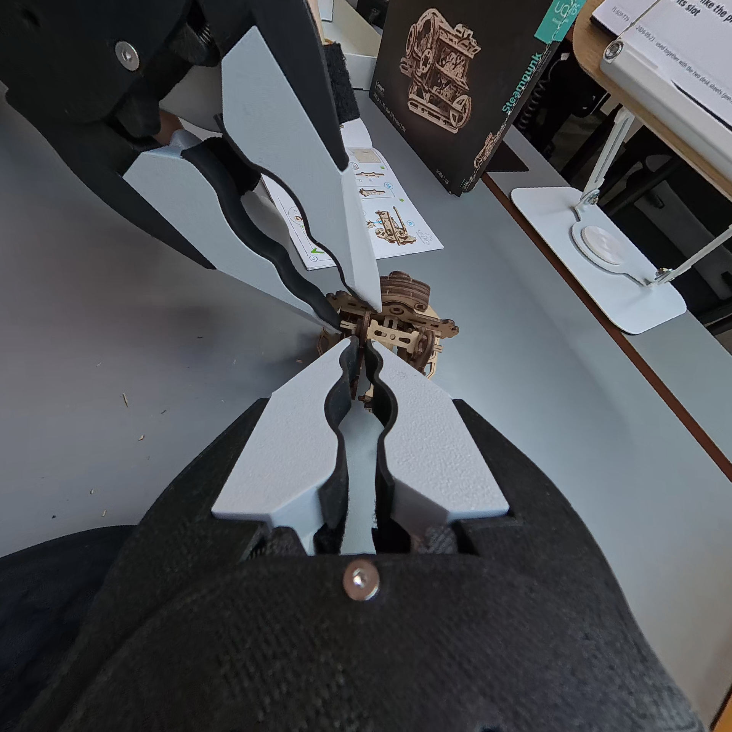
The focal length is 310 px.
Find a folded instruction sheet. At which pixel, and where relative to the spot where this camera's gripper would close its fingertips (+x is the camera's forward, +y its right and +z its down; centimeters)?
(392, 222), offset (14.1, 2.7, -12.5)

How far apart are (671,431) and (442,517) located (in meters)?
0.333

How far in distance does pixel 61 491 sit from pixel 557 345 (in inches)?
13.88

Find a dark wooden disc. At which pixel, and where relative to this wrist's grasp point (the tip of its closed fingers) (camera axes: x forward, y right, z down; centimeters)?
(362, 325), offset (-0.5, 0.0, -0.6)

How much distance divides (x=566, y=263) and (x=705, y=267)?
100.2 centimetres

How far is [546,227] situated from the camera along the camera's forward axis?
0.370 m

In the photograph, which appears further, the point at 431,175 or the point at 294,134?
the point at 431,175

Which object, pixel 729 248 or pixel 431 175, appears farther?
pixel 729 248

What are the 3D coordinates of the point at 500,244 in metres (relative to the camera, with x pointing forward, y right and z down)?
(0.331, 0.145, -0.131)

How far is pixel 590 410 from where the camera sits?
25.7 centimetres

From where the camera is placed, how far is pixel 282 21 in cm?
8.2

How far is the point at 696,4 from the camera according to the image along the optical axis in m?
0.230

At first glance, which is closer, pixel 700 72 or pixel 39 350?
pixel 39 350

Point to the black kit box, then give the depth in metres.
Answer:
[455, 87], 0.298 metres

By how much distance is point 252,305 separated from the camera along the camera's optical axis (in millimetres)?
209

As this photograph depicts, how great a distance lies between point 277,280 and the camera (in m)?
0.132

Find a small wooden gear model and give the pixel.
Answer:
[396, 333]

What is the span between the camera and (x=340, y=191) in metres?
0.109

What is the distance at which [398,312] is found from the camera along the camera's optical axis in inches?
6.19

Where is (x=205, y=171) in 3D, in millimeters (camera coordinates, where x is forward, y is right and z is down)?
(106, -55, -67)

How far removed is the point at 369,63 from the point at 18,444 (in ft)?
1.634

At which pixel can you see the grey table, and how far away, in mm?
(119, 376), 166 mm
